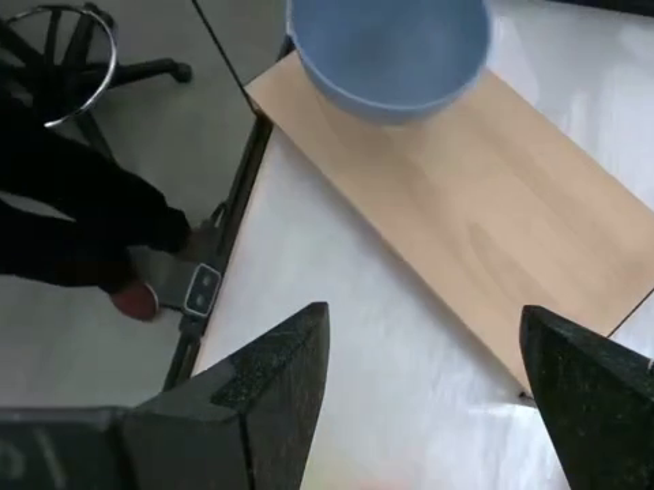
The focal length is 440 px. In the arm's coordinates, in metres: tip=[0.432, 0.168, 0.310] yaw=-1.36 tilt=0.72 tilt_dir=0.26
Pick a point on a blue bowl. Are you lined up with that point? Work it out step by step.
Blue bowl: pixel (391, 52)
Where the gripper would land if lowered vertically: (412, 389)
Gap right in the image ≈ -0.014 m
Gap up in the image ≈ 0.277 m
Image right, in the arm's axes = (cos(yaw), sin(yaw)) = (cos(-1.36), sin(-1.36)) = (0.209, -0.978)
Image up, in the arm's axes = (-sin(yaw), cos(yaw)) = (0.978, 0.209)
Move = gap right · image right + gap up · image up = -0.014 · (0.209, -0.978) + 0.277 · (0.978, 0.209) = (0.268, 0.072) m
New position = tip + move = (0.432, 0.168) + (0.268, 0.072) = (0.700, 0.240) m
Length of the move = √(0.268² + 0.072²) = 0.278 m
Lined up (within 0.02 m)? 0.278 ≥ 0.02, so no
